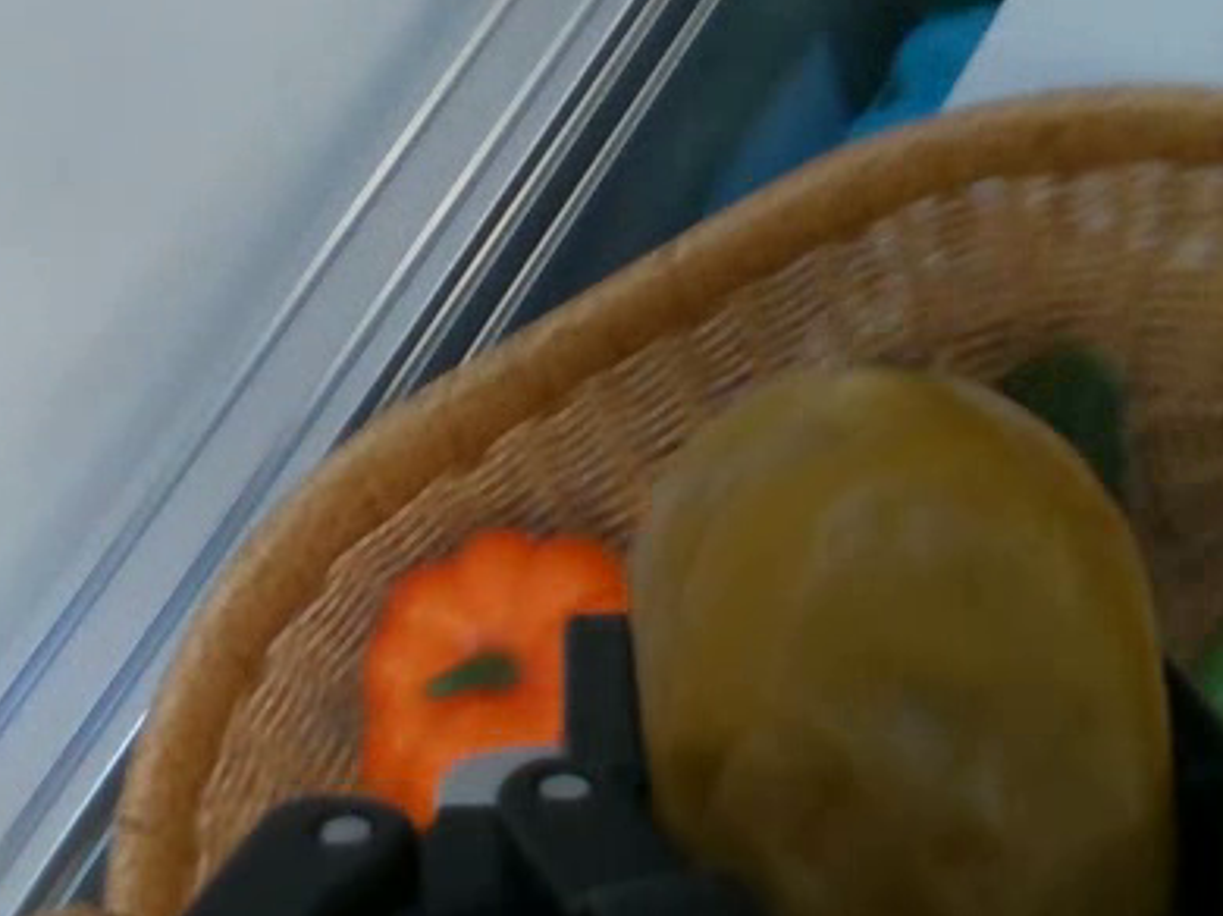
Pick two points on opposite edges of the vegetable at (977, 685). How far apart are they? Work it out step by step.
Actual size ≈ 3.9 cm
Edges: (645, 707), (1159, 674)
Size in pixels = √((1159 − 645)² + (707 − 674)²) = 515 px
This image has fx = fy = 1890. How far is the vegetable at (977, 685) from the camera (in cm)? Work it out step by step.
Distance from the camera = focal length × actual size / size in pixels = 1890 × 3.9 / 515 = 14.3 cm
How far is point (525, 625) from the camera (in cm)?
44.8
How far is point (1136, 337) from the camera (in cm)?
48.6
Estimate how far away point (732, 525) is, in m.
0.152
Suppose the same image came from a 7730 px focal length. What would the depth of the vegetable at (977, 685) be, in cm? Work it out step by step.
Distance from the camera = focal length × actual size / size in pixels = 7730 × 3.9 / 515 = 58.5 cm
